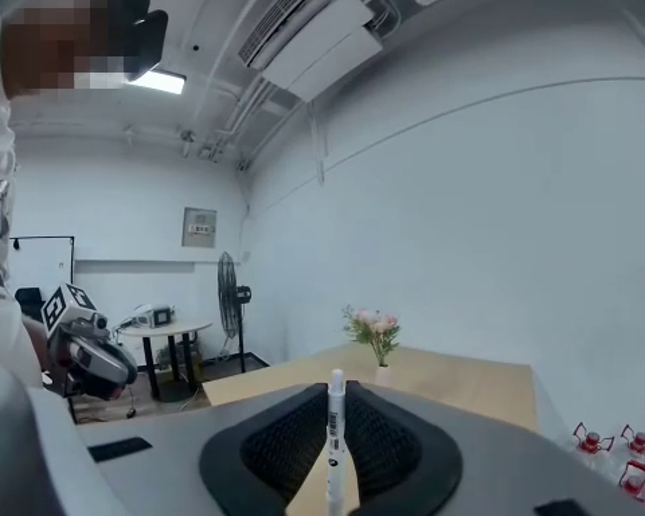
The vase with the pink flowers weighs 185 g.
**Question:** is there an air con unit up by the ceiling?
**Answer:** Yes, there is.

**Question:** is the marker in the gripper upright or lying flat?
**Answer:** It's upright.

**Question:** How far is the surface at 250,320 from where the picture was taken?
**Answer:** 8.8 ft

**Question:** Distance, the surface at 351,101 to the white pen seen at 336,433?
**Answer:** 6.8 ft

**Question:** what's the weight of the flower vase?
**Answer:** It weighs 185 g.

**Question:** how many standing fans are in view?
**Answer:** There's one standing fan.

